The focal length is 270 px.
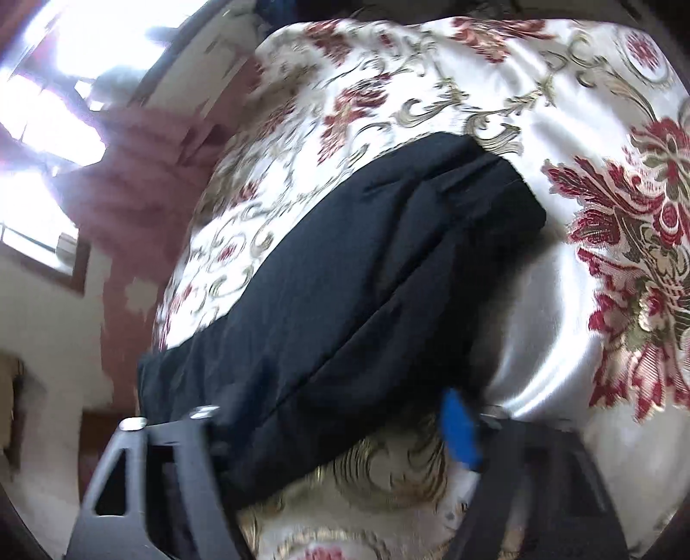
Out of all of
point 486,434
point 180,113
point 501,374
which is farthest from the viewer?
point 180,113

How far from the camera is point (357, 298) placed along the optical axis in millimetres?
78

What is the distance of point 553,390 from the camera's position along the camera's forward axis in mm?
68

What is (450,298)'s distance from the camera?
72mm

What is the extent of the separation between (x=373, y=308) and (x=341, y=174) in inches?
7.48

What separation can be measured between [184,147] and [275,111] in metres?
0.380

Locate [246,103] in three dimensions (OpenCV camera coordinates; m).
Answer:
(-0.383, -0.718, 0.759)

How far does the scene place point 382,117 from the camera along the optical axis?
0.228 m

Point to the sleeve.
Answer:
[345, 267]

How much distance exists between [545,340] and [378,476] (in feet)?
0.316

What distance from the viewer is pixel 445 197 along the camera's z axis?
7.3 cm

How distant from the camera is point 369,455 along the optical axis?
11.3 centimetres

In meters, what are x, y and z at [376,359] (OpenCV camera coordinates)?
(0.009, 0.020, 0.078)

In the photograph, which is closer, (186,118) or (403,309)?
(403,309)

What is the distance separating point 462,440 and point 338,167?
0.812ft

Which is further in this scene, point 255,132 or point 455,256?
point 255,132

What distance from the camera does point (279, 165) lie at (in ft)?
1.468

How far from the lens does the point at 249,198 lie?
465 mm
